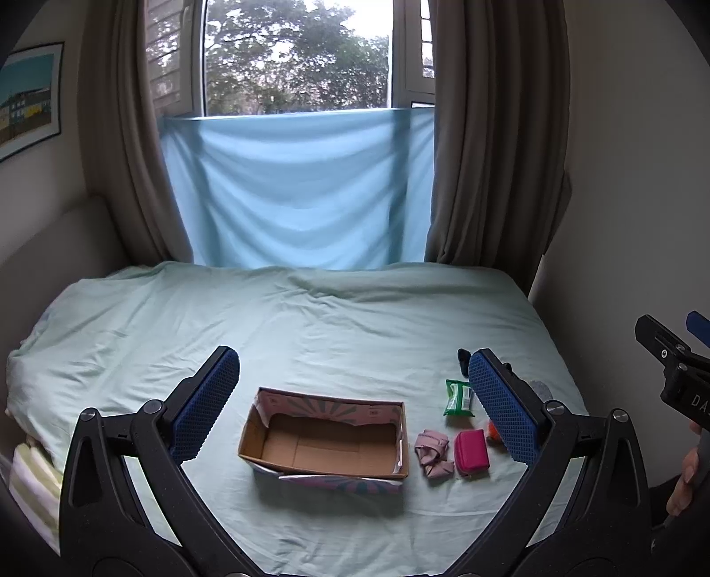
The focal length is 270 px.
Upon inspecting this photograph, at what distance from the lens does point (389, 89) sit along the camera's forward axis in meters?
0.879

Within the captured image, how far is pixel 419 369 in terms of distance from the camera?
654 millimetres

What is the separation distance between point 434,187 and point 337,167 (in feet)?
1.251

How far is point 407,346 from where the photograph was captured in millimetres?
721

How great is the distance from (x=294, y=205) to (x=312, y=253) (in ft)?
0.773

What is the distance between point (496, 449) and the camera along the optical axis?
0.445m

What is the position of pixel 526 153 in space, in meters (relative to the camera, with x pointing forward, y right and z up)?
(0.785, 0.635, 0.442)

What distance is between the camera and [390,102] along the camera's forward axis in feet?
2.962

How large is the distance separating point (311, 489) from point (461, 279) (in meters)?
0.786

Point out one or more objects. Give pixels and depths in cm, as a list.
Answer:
- open cardboard box (326, 439): 49.9 cm
- pale green bedsheet (288, 319): 80.8 cm
- light blue cloth (293, 186): 104.8 cm

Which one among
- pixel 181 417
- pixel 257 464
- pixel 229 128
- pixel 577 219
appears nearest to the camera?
pixel 181 417

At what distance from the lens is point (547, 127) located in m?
0.694

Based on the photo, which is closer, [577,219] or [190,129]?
[577,219]

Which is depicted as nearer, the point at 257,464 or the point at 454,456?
the point at 257,464

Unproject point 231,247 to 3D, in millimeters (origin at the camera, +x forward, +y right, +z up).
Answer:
(1198, -584, 126)

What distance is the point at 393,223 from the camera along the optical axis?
3.748 feet

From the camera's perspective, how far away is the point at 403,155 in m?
0.983

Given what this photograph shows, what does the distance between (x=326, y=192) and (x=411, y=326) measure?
0.627 m
